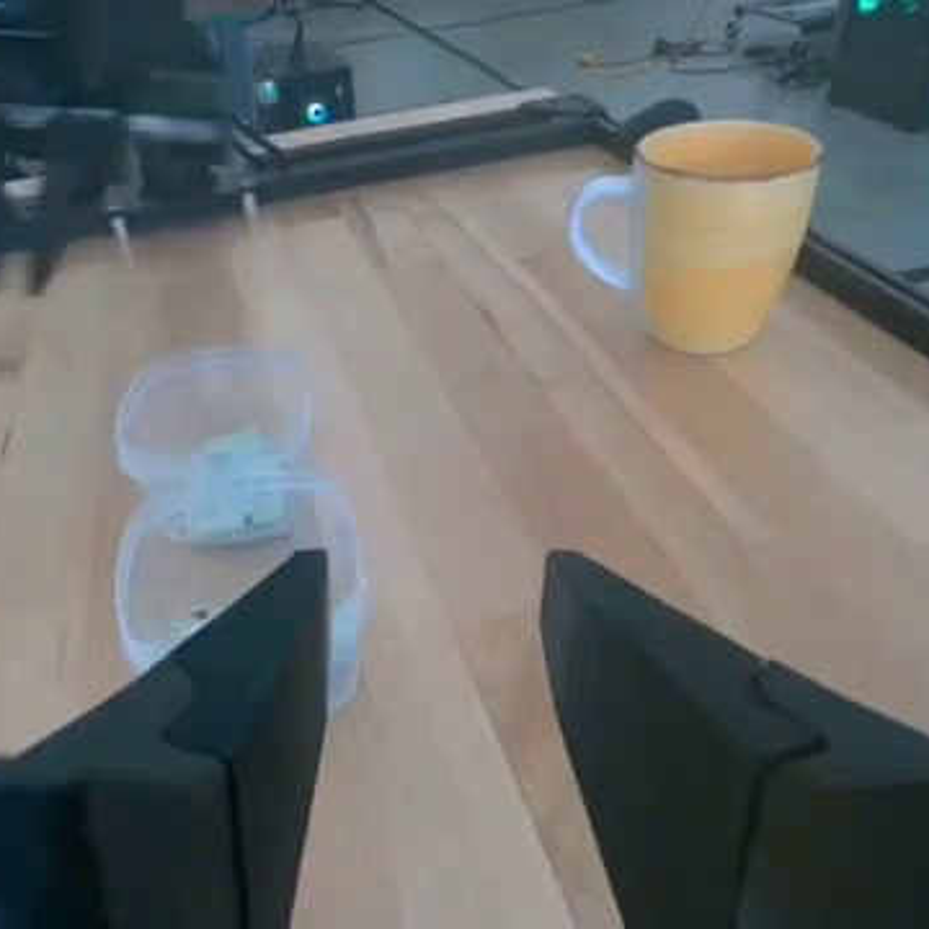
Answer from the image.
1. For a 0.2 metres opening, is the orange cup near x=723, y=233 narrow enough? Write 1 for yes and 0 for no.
1
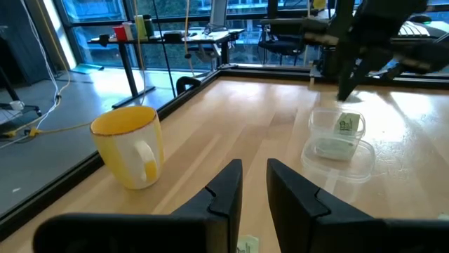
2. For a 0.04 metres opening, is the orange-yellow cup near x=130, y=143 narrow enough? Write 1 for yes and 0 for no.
0
